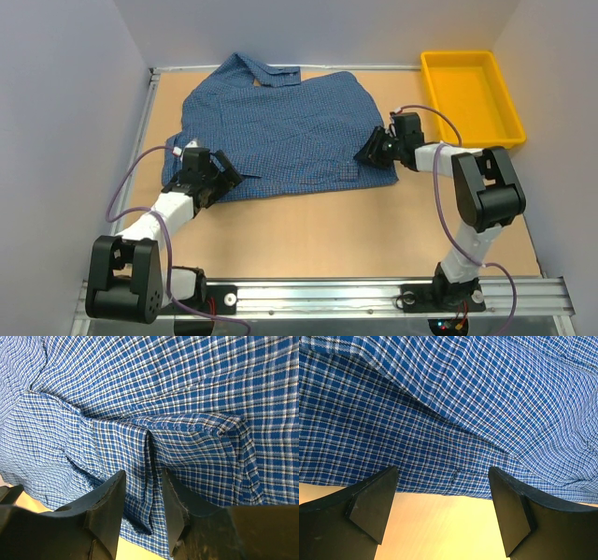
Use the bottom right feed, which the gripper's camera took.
**I need to know whether the hem at (439, 492) is less than 12 millimeters from the hand's fingertips.
[A] No
[B] Yes**
A

